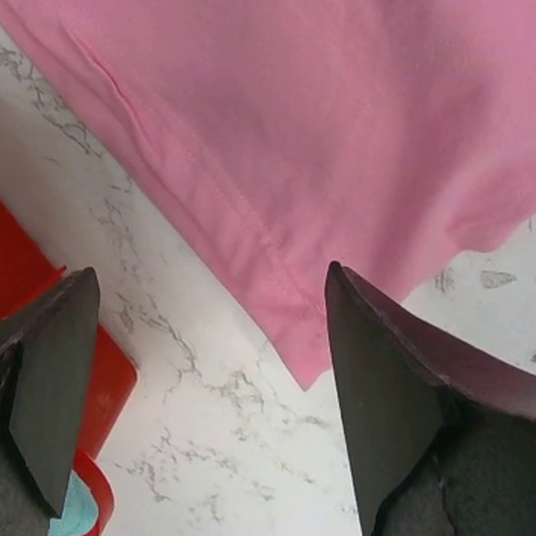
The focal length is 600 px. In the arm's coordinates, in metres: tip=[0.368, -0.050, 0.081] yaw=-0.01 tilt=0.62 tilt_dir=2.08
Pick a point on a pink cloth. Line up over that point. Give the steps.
Pink cloth: pixel (364, 53)
Where the gripper would land: (275, 196)
Offset right in the image ≈ 0.026 m
Offset up in the image ≈ 0.050 m
Image right, in the arm's axes = (cos(yaw), sin(yaw)) = (cos(-0.01), sin(-0.01)) = (1.000, -0.010)
Image up, in the arm's axes = (-sin(yaw), cos(yaw)) = (0.010, 1.000)
Move = offset right × image right + offset up × image up = 0.026 × (1.000, -0.010) + 0.050 × (0.010, 1.000) = (0.026, 0.050) m
Goal = tip + move = (0.368, -0.050) + (0.026, 0.050) = (0.394, 0.000) m
Distance to move = √(0.026² + 0.050²) = 0.056 m
Already lined up (within 0.02 m)? 0.056 ≥ 0.02, so no
